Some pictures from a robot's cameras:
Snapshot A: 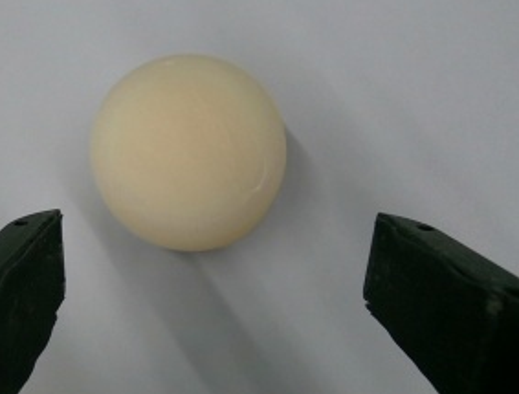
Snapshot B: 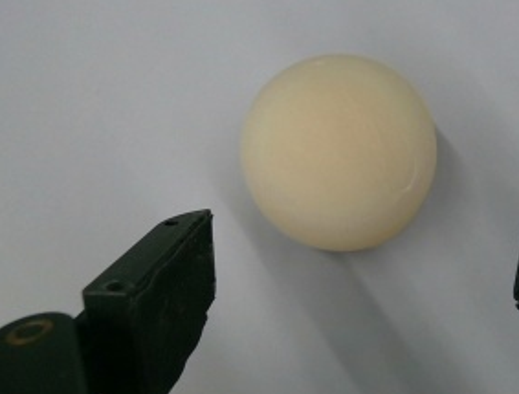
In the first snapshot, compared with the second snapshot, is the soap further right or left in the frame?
left
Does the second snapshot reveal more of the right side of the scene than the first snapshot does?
no
